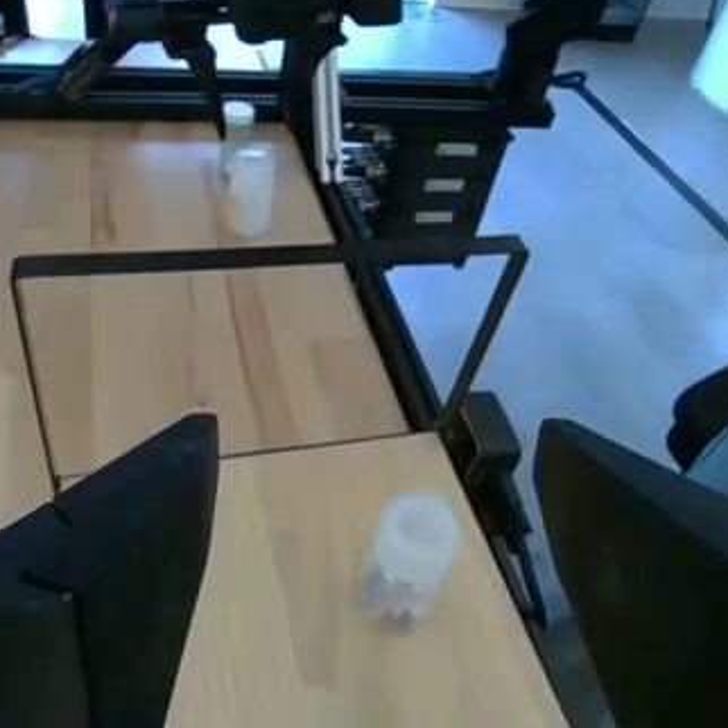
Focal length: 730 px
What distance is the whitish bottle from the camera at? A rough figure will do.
about 28cm

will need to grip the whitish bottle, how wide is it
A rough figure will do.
about 3cm

